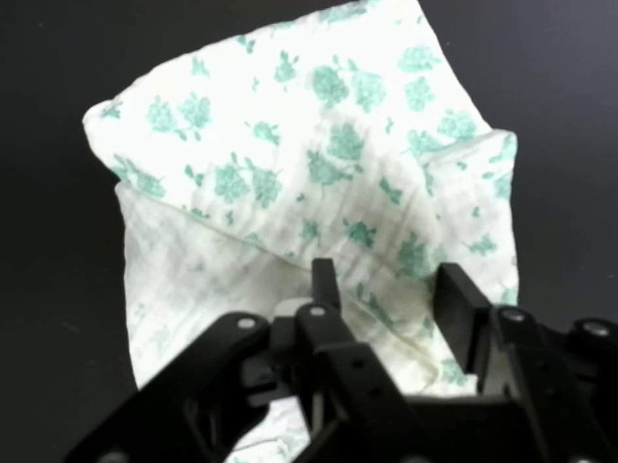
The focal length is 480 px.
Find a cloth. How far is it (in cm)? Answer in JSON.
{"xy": [299, 146], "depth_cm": 18.0}
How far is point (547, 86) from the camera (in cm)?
18.6
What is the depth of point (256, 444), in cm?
19.4
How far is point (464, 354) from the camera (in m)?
0.139
